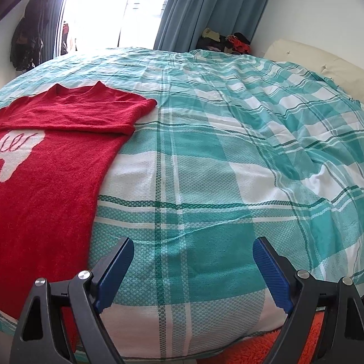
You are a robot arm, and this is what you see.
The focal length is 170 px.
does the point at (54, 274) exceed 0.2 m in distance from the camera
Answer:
No.
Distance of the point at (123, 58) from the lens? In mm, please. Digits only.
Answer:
685
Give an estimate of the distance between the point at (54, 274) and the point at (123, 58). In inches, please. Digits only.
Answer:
37.2
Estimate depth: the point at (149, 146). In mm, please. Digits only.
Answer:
228
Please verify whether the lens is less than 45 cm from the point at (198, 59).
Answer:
No.
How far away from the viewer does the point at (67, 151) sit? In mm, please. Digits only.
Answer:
179
